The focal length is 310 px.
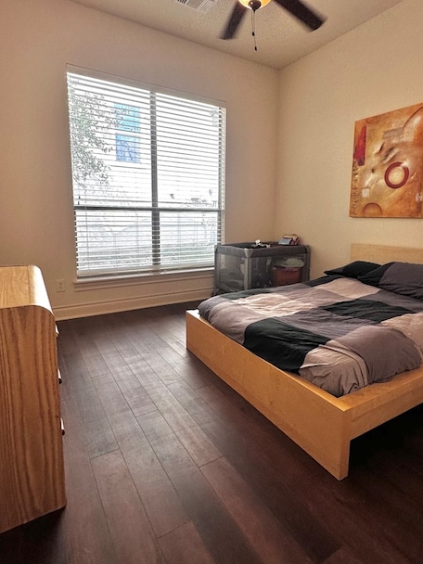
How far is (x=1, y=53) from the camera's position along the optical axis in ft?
8.51

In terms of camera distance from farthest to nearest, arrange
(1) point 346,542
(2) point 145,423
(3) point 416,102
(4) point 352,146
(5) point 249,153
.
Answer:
(5) point 249,153 > (4) point 352,146 > (3) point 416,102 > (2) point 145,423 > (1) point 346,542

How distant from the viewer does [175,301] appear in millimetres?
3865

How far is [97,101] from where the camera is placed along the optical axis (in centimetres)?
302

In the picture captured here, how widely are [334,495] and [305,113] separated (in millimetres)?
3875

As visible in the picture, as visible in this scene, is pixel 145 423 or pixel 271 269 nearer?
pixel 145 423

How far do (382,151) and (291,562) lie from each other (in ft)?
10.4

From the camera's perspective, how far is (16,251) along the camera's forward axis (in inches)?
116

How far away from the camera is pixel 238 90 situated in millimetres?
3715

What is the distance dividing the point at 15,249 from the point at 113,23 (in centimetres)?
242

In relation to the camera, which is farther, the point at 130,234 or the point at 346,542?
the point at 130,234

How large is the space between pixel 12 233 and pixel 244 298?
2.24 metres

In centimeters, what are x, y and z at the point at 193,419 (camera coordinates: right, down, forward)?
(-9, 71, 169)

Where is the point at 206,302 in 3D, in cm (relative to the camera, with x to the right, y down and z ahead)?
(-3, 14, 229)

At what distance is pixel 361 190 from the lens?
10.2 ft

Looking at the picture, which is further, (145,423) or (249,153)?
(249,153)

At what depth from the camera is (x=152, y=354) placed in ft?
8.01

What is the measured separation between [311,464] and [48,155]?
3.21 meters

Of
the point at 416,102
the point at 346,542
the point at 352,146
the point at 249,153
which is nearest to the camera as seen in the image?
the point at 346,542

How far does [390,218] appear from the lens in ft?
9.55

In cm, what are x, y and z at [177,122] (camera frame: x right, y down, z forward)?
(-38, -187, 346)

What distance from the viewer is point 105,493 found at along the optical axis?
1.28m

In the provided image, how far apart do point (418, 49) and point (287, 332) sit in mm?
2833
